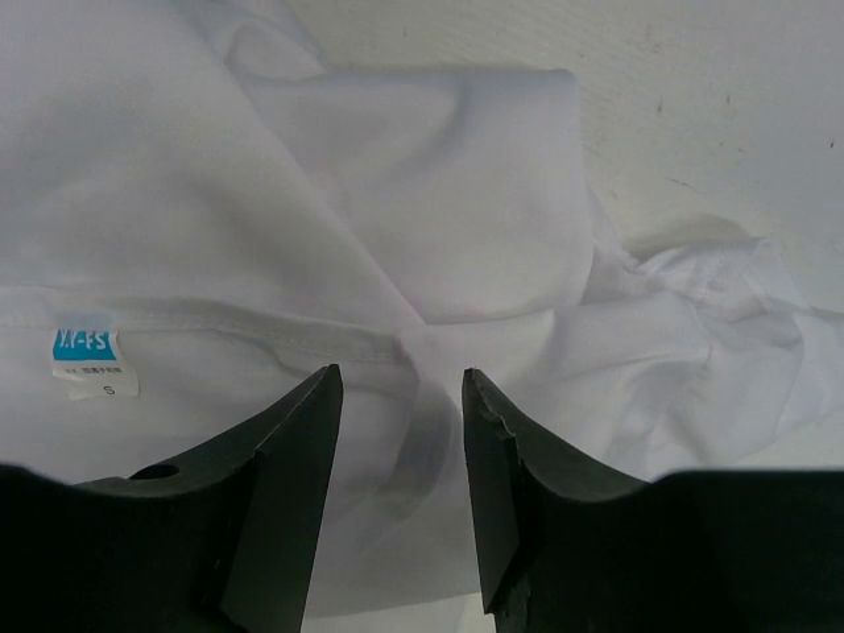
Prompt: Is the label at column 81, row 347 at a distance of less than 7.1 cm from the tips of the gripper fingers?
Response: No

